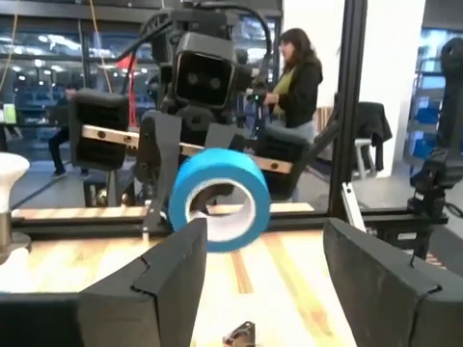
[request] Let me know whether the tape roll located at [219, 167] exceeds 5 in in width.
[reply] nope
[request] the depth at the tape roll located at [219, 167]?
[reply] It's roughly 17 cm from the lens.
